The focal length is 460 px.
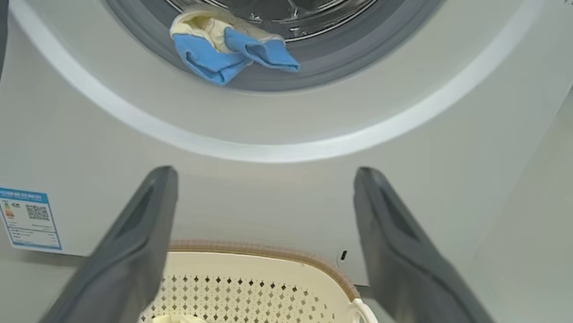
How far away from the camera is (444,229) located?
0.553 m

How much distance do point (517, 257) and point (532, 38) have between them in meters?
0.454

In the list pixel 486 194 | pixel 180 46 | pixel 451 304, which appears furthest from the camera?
pixel 486 194

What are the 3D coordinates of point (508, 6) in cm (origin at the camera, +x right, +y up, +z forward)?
(18.7, 13.1, 38.7)

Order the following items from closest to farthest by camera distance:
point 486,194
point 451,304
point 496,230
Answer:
1. point 451,304
2. point 486,194
3. point 496,230

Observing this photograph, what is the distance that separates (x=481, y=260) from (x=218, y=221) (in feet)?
1.371

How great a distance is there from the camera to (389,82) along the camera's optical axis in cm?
44.3

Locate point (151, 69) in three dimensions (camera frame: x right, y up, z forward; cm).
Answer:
(-13.3, 8.9, 43.7)

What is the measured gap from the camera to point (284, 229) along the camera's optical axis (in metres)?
0.554

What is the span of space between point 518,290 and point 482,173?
292 mm

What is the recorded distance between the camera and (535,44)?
39.6 centimetres

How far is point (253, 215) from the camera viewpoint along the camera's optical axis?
0.541 metres

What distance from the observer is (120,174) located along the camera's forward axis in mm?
501

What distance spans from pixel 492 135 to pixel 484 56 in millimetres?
86

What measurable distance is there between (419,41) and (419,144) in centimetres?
10.7

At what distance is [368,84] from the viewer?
446 mm

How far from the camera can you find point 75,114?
44.8cm

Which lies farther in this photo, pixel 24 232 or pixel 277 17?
pixel 24 232

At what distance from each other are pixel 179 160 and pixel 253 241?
0.486 ft

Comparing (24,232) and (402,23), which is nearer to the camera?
(402,23)

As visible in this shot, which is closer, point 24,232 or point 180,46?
point 180,46

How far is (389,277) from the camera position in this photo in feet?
0.296

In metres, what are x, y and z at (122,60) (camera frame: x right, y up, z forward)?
(-0.159, 0.096, 0.430)
